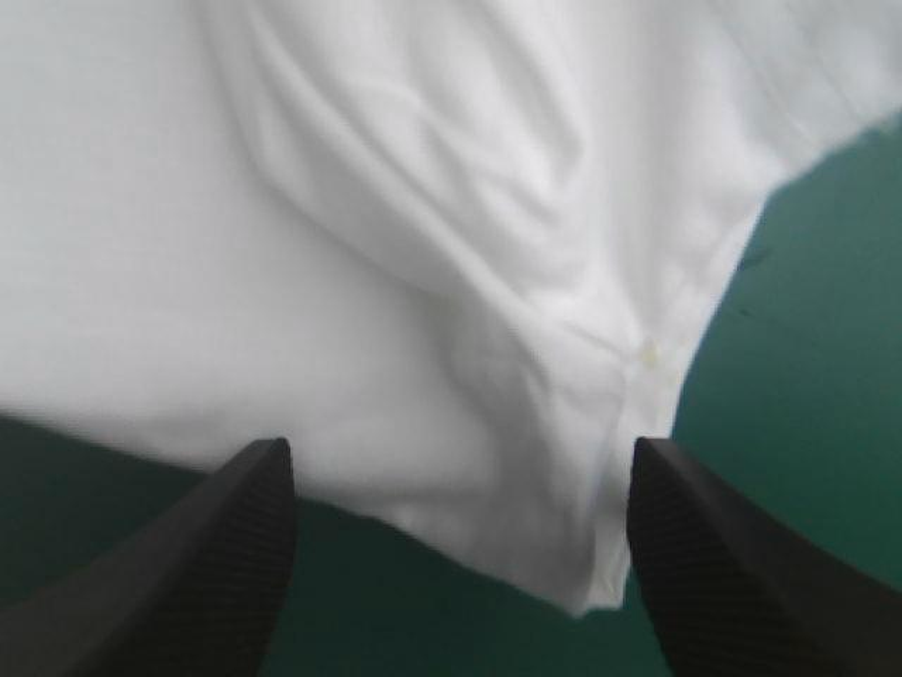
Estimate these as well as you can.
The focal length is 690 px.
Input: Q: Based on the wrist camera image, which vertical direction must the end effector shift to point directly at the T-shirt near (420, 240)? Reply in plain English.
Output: Head up to aim at the T-shirt near (420, 240).
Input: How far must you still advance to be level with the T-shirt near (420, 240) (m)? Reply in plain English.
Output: The T-shirt near (420, 240): 0.016 m.
